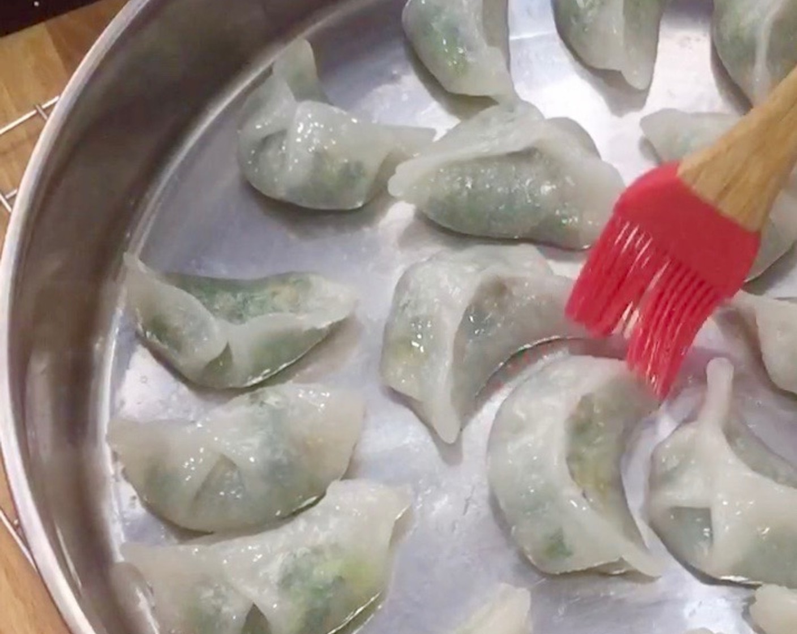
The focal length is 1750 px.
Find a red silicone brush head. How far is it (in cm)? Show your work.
Location: (660, 272)
Opposite edges: (629, 364), (693, 192)
Span in the image = sqrt((693 - 629)^2 + (364 - 192)^2) = 184 px
Actual span: about 5.2 cm
Distance = focal length * actual span / span in the image = 1750 * 5.2 / 184 = 49.5 cm
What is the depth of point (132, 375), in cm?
54.3
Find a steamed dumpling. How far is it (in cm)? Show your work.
Location: (242, 456)
Opposite edges: (130, 480), (359, 430)
Span in the image = sqrt((359 - 130)^2 + (480 - 430)^2) = 234 px
Actual span: about 6.8 cm
Distance = focal length * actual span / span in the image = 1750 * 6.8 / 234 = 50.9 cm
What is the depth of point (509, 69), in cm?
57.7
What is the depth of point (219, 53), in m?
0.577
